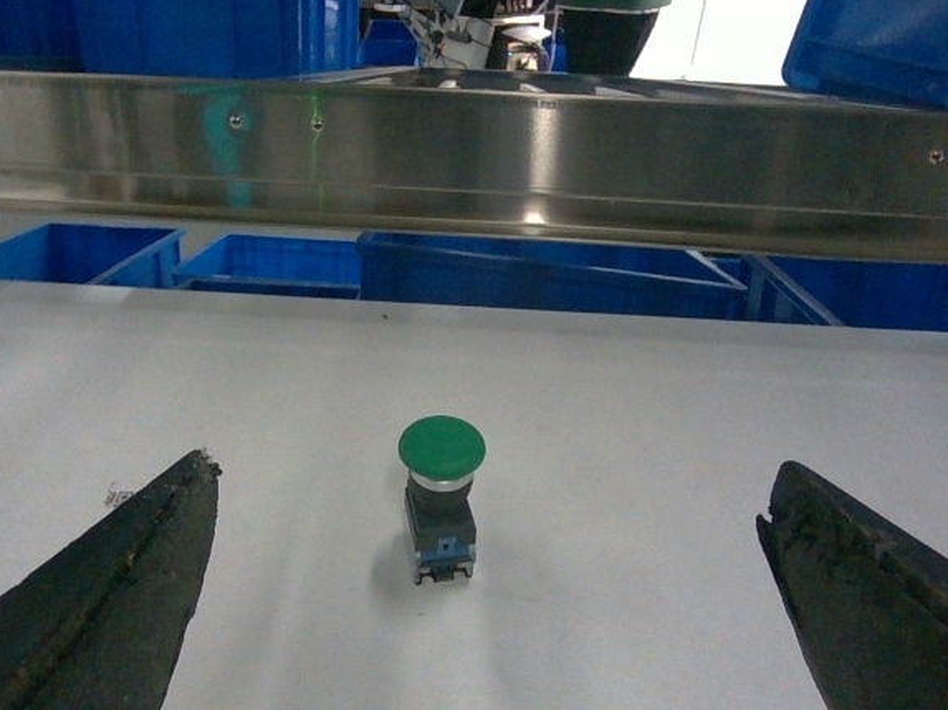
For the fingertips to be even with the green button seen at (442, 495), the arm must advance 5.4 in.
